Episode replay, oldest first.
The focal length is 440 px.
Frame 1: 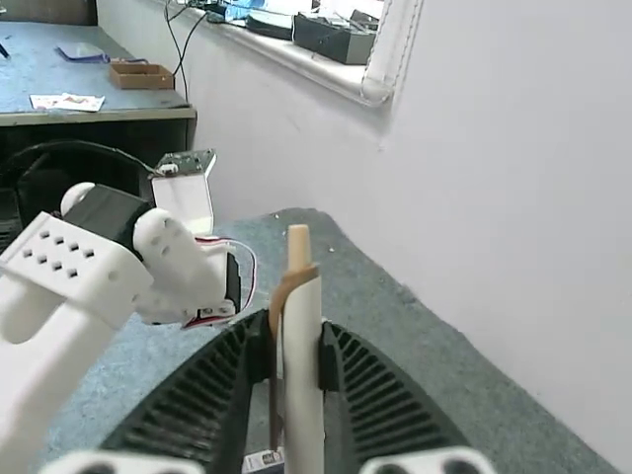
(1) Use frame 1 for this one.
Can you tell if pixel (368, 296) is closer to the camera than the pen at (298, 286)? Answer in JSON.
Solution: {"estimate": false}
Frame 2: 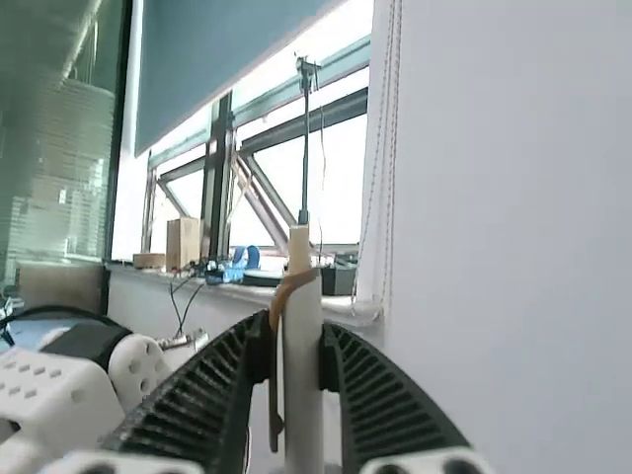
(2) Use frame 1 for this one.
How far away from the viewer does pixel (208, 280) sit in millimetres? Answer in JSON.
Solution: {"estimate_mm": 247}
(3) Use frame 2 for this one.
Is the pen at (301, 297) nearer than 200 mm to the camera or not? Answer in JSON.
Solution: {"estimate": true}
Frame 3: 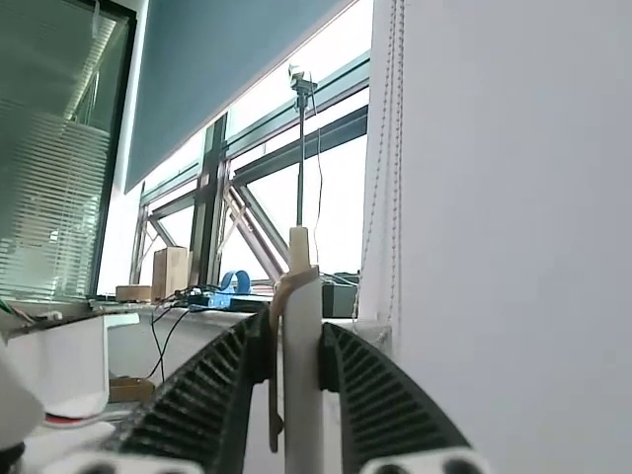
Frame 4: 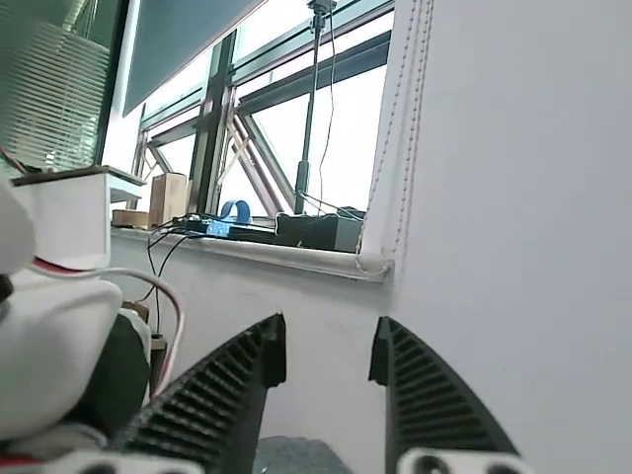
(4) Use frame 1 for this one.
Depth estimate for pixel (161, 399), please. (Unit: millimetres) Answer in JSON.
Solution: {"estimate_mm": 88}
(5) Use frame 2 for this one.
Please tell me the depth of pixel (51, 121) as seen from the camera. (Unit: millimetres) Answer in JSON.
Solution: {"estimate_mm": 2051}
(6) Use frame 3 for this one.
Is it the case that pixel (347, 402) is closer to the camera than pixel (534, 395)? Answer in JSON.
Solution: {"estimate": true}
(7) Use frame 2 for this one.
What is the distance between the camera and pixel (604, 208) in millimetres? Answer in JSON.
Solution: {"estimate_mm": 445}
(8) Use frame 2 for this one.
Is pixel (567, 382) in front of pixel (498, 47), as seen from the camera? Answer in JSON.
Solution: {"estimate": true}
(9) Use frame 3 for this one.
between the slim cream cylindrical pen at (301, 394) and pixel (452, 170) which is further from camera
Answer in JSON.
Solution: {"estimate": "pixel (452, 170)"}
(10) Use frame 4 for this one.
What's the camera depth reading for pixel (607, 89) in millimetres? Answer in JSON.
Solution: {"estimate_mm": 392}
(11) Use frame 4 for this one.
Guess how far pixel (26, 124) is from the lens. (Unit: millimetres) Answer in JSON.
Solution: {"estimate_mm": 1888}
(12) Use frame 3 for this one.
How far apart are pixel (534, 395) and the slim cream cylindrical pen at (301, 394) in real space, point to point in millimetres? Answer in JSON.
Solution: {"estimate_mm": 360}
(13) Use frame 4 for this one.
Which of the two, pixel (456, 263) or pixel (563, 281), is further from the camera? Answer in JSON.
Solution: {"estimate": "pixel (456, 263)"}
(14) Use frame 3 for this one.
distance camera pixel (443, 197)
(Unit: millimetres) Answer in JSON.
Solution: {"estimate_mm": 530}
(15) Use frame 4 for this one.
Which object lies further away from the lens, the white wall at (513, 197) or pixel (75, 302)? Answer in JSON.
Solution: {"estimate": "white wall at (513, 197)"}
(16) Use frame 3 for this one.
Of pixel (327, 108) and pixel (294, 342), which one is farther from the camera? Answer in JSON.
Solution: {"estimate": "pixel (327, 108)"}
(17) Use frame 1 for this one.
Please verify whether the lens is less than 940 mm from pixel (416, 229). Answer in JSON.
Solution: {"estimate": true}
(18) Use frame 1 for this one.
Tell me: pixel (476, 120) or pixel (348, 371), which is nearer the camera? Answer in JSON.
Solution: {"estimate": "pixel (348, 371)"}
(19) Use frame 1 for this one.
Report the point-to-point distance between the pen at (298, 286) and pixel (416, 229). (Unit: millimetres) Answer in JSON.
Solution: {"estimate_mm": 560}
